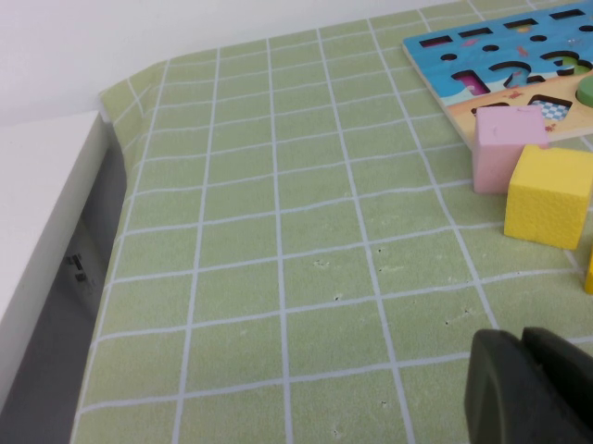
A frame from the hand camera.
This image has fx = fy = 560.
distance from camera to the white ledge at x=46, y=231 in cm? Format: JSON
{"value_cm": 44.4}
Please compute the straight-line distance between the white ledge at x=46, y=231 and point x=374, y=132. Measure in cm. Format: JSON
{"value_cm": 27.2}
please estimate depth for point x=219, y=313
Measure in cm. Format: JSON
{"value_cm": 32.3}
If I'm looking through this camera, how far away is point x=374, y=132 in cm? Format: JSON
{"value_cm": 45.3}
Looking at this photo, what's the depth of point x=99, y=223 in cm? Format: JSON
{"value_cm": 65.1}
Please report the distance between the lens and point x=417, y=207. Measure in cm. Format: JSON
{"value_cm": 37.6}
